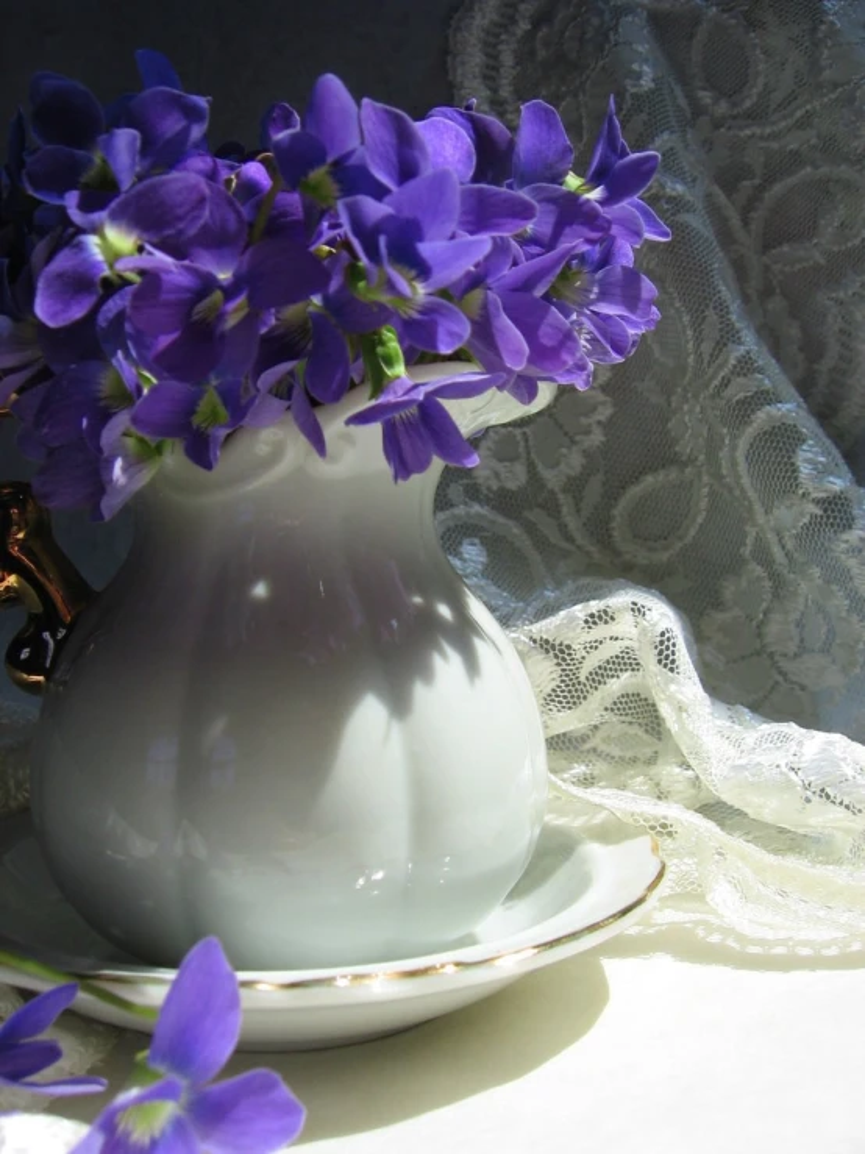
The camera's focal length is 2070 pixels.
Question: Estimate how far the green bud seen at column 381, row 358 lies from the purple violet flower seen at column 103, row 146 in the physical scene. Measure in millimetres.
Answer: about 45 mm

Question: Camera-to-green bud seen at column 381, row 358 range? Measure in millimetres.
Answer: about 263 mm

Question: I want to know how far point column 128, row 169 is from the white ceramic vase seen at column 291, row 717. Measure in millimetres.
Answer: about 76 mm

Question: I'd like the distance from the camera to the white ceramic vase. Measure in millimetres.
Answer: about 284 mm

Question: What's the spatial distance between point column 491, row 667 and the violet petal seen at column 197, row 1018? Measure in millimetres.
Answer: about 91 mm

